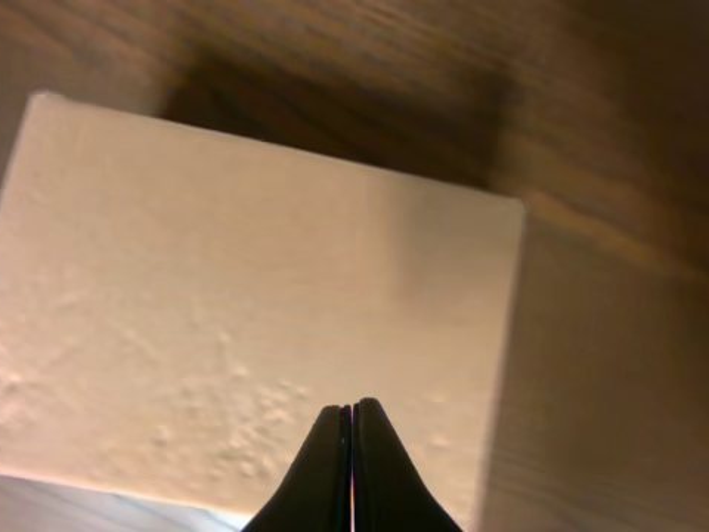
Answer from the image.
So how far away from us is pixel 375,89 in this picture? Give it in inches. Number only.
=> 11.0
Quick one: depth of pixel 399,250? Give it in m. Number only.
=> 0.190
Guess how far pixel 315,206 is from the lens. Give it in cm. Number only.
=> 18.6
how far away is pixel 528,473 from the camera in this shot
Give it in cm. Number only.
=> 32.0
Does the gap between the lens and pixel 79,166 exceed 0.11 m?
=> Yes
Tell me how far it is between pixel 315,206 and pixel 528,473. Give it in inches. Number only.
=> 9.7
